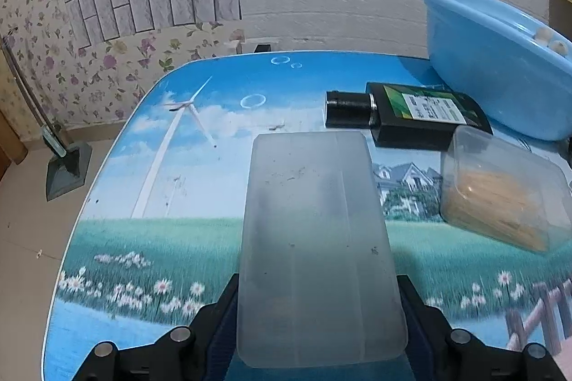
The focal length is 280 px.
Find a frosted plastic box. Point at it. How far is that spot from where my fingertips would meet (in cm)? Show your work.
Where the fingertips would meet: at (318, 279), depth ≈ 13.1 cm
Frosted plastic box: at (317, 249), depth ≈ 10.7 cm
Ahead = object depth - fingertip depth = 10.7 - 13.1 = -2.4 cm
Right of the fingertips ≈ 0.0 cm
Down from the fingertips ≈ -1.9 cm
Straight-line distance = √(ahead² + right² + down²) = √((-2.4)² + 0.0² + (-1.9)²) = 3.1 cm
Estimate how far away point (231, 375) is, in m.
0.101
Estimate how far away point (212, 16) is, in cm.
61.8
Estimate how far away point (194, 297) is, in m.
0.122
